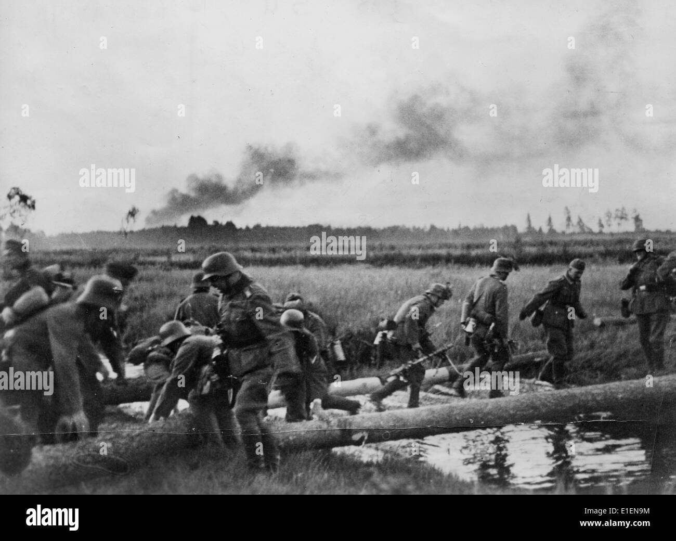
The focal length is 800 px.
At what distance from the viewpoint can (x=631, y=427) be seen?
29.3 ft

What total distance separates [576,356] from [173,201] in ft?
15.6

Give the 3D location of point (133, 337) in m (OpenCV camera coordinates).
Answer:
(-2.17, 0.72, 8.54)

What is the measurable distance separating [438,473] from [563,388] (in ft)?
5.44

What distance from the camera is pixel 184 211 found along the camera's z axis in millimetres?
8672

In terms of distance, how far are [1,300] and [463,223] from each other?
5.04 meters

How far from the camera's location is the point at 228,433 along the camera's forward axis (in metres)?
8.35

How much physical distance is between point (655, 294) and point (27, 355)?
6.87 meters

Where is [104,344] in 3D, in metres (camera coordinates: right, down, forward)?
(-2.45, 0.77, 8.43)

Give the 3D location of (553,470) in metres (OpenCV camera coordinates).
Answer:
(2.38, 2.21, 8.86)

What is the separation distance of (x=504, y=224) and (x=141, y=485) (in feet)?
15.7

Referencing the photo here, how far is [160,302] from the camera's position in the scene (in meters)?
8.62

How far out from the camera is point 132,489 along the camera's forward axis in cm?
838

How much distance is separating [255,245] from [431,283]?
77.9 inches

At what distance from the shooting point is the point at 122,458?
8.27m

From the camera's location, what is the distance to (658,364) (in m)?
9.05

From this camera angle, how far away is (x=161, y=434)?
828cm

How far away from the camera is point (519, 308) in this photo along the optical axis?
8.84 metres
